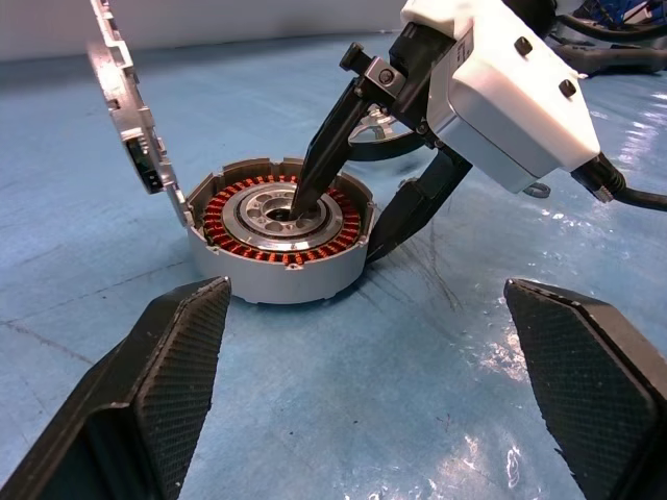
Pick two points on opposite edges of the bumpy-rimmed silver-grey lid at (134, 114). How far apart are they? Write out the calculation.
True size ≈ 1.2 cm
Opposite edges: (112, 123), (149, 109)
Size in pixels = sqrt((149 - 112)^2 + (123 - 109)^2) = 40 px
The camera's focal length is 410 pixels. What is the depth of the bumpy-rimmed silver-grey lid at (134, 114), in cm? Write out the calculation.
Distance from the camera = focal length * true size / size in pixels = 410 * 1.2 / 40 = 12.3 cm
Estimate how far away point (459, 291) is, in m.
0.206
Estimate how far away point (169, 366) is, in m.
0.068
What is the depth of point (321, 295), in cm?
18.3
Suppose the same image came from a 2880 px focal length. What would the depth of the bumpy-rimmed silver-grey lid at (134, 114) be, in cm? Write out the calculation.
Distance from the camera = focal length * true size / size in pixels = 2880 * 1.2 / 40 = 86.4 cm
